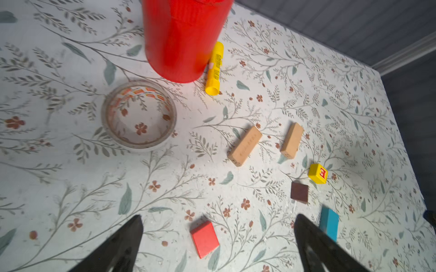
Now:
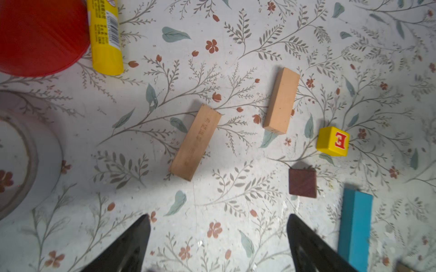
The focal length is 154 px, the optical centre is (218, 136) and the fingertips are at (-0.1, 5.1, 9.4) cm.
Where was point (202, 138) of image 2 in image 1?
[250, 144]
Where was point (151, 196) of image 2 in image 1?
[214, 168]
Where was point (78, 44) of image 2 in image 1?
[197, 74]
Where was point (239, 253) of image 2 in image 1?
[257, 226]
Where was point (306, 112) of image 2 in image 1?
[304, 151]
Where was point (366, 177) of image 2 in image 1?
[335, 205]
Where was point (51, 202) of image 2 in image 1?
[162, 151]
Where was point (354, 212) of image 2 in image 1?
[327, 222]
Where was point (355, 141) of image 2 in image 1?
[330, 179]
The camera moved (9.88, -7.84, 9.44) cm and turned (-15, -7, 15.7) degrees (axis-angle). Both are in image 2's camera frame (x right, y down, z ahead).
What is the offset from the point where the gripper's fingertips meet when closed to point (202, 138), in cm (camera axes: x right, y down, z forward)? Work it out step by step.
Match in image 1: (250, 144)
Lens distortion: small
Without the rotation = (250, 144) rotated by (15, 7, -15.7) degrees = (267, 91)
Shift in x = 267 - 202 = 65 px
Pixels from centre = 267 - 218 = 49 px
Depth = (focal length × move right - pixels from centre × move ahead) / shift = (154 × 9.88 - 49 × 9.44) / 65 = (1521.52 - 462.56) / 65 = 1058.96 / 65 = 16.3 cm
Right of the camera = (x - centre x) × depth / focal length = (202 - 218) × 16.3 / 154 = -1.7 cm
Down from the camera = (y - centre y) × depth / focal length = (138 - 136) × 16.3 / 154 = 0.2 cm
From the fingertips = (right, down, depth) - fingertips = (-1.7, 0.2, 16.3) - (-0.1, 5.1, 9.4) = (-1.6, -4.9, 6.9) cm
Is that point where the fingertips would close? no
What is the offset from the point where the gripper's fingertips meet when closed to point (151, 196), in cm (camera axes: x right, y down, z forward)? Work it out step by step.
Match in image 1: (214, 168)
Lens distortion: small
Without the rotation = (214, 168) rotated by (15, 7, -15.7) degrees = (236, 125)
Shift in x = 236 - 151 = 85 px
Pixels from centre = 236 - 218 = 18 px
Depth = (focal length × move right - pixels from centre × move ahead) / shift = (154 × 9.88 - 18 × 9.44) / 85 = (1521.52 - 169.92) / 85 = 1351.6 / 85 = 15.9 cm
Right of the camera ≈ -6.9 cm
Down from the camera ≈ 5.9 cm
From the fingertips = (right, down, depth) - fingertips = (-6.9, 5.9, 15.9) - (-0.1, 5.1, 9.4) = (-6.8, 0.8, 6.5) cm
Is that point where the fingertips would close? no
